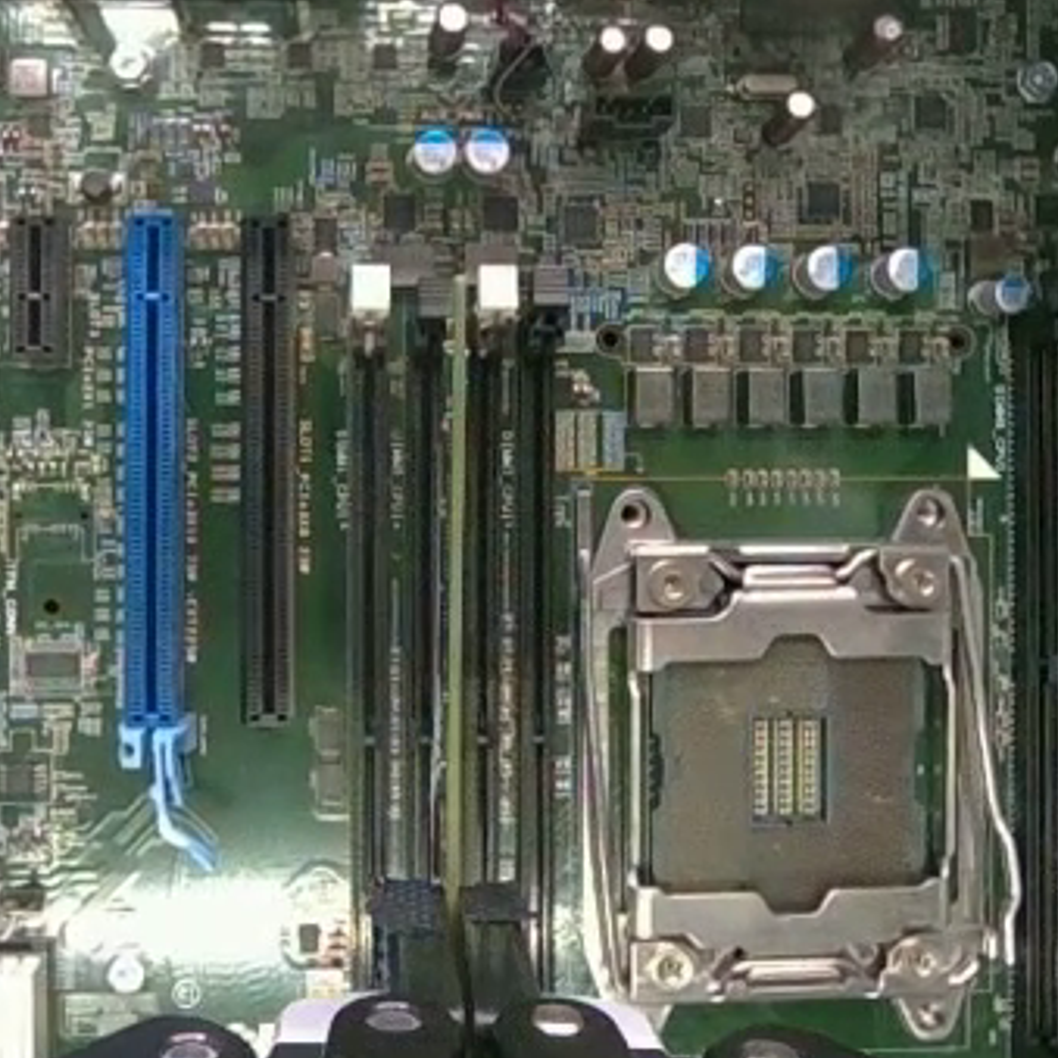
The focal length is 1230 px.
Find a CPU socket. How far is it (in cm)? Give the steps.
Pixel: (788, 769)
Edge pixels: (797, 995), (801, 543)
Span in pixels = sqrt((801 - 797)**2 + (995 - 543)**2) = 452 px
Actual span ~ 8.3 cm
Depth = focal length * actual span / span in pixels = 1230 * 8.3 / 452 = 22.6 cm
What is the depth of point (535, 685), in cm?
22.6
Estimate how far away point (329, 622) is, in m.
0.227
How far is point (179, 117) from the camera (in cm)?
22.7
